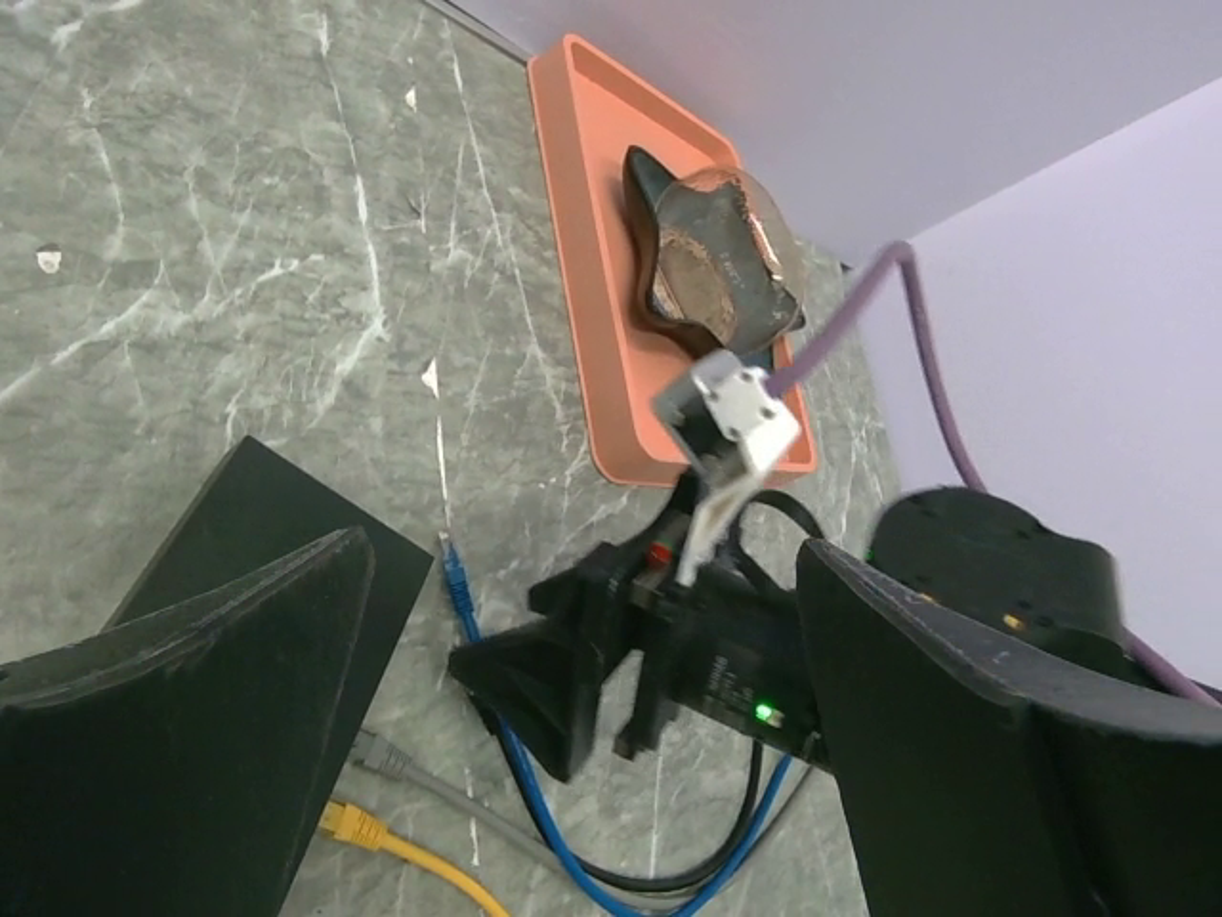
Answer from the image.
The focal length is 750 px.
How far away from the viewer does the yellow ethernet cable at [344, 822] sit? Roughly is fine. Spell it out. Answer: twenty-nine centimetres
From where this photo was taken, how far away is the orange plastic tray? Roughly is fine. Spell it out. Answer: fifty-nine centimetres
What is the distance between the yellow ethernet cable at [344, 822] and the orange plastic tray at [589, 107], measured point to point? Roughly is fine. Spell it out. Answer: fifty-two centimetres
